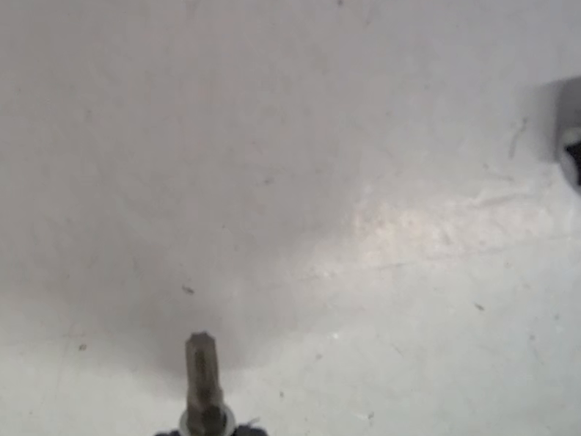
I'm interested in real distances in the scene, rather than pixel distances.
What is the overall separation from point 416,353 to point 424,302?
0.01 m

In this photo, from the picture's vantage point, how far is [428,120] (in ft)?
0.28

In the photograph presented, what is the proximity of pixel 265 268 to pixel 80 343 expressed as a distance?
4.2cm

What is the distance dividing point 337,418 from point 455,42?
78 mm

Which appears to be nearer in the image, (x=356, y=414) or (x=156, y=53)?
(x=156, y=53)

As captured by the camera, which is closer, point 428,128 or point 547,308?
point 428,128

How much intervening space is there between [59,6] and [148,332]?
62 mm

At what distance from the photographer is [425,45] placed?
0.08 metres

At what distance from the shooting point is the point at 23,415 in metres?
0.11

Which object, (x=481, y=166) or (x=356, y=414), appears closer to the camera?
(x=481, y=166)

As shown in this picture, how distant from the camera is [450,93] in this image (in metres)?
0.08

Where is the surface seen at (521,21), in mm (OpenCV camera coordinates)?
(33, -28, 80)

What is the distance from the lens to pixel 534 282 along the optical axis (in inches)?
4.12

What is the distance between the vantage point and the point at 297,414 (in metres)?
0.12

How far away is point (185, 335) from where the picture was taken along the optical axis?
0.335 feet

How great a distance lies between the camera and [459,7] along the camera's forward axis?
0.255 feet

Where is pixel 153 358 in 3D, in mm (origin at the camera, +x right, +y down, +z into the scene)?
(-29, 28, 104)

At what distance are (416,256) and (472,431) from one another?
0.154 ft

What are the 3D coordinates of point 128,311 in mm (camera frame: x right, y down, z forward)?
(-33, 18, 98)

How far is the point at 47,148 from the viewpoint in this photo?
0.08 m

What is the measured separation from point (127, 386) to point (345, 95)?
7.4 centimetres
